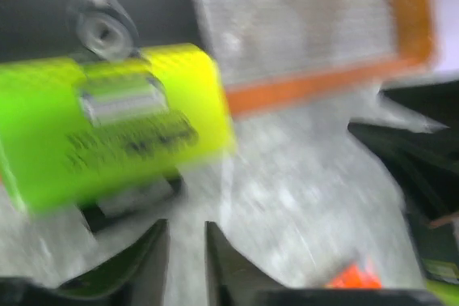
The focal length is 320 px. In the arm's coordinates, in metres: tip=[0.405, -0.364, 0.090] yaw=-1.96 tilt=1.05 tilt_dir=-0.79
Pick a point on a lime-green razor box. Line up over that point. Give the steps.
Lime-green razor box: at (75, 133)
Where the gripper would land: (129, 219)
Error right in the picture ~ -0.052 m
Error up in the picture ~ 0.036 m
Picture right, in the arm's axes = (cos(yaw), sin(yaw)) = (cos(-1.96), sin(-1.96)) = (-0.379, -0.925)
Picture up, in the arm's axes = (-sin(yaw), cos(yaw)) = (0.925, -0.379)
Move = error right * picture right + error up * picture up = -0.052 * (-0.379, -0.925) + 0.036 * (0.925, -0.379) = (0.053, 0.034) m
New position = tip + move = (0.405, -0.364) + (0.053, 0.034) = (0.458, -0.330) m
Distance to move = sqrt(0.053**2 + 0.034**2) = 0.063 m
Lined up already (within 0.02 m)? 0.063 >= 0.02, so no
